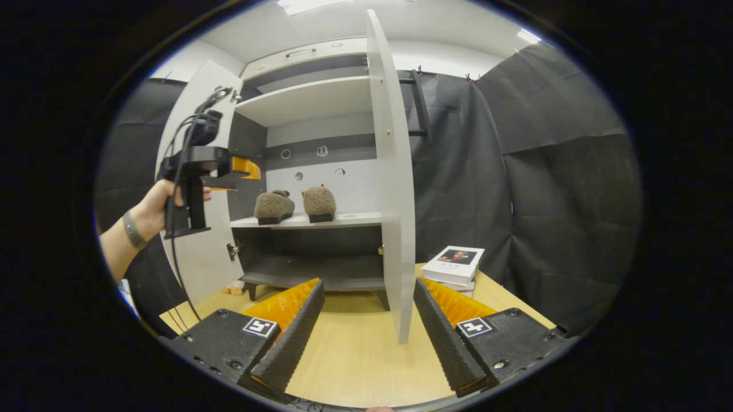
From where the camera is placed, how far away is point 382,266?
0.528 meters

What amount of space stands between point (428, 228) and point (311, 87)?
35.36 inches

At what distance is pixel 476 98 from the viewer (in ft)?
2.635

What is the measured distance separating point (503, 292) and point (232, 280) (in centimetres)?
87.7

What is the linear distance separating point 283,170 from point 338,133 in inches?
11.42

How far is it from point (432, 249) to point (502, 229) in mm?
478

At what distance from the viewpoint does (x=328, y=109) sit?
23.60 inches

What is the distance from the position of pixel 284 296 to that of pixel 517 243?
121.5 centimetres

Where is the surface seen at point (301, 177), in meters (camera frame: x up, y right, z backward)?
(0.155, -0.270, -0.705)

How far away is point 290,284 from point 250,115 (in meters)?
0.676

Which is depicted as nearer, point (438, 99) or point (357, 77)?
point (357, 77)

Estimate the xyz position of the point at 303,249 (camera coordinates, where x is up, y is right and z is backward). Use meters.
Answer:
(-0.179, -0.259, -0.699)

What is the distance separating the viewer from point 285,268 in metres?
0.534

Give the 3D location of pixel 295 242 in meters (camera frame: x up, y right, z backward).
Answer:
(-0.148, -0.293, -0.698)

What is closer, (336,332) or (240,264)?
(336,332)

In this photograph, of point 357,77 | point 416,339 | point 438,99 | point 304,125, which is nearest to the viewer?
point 416,339

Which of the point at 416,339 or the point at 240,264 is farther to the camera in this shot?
the point at 240,264

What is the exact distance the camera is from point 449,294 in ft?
0.360

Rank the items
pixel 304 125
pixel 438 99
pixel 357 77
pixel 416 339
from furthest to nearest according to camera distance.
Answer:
pixel 438 99 → pixel 304 125 → pixel 357 77 → pixel 416 339

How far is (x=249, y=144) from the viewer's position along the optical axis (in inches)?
21.93

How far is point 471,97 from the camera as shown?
81.1cm

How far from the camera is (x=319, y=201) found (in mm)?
368

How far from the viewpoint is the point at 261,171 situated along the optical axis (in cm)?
66.8
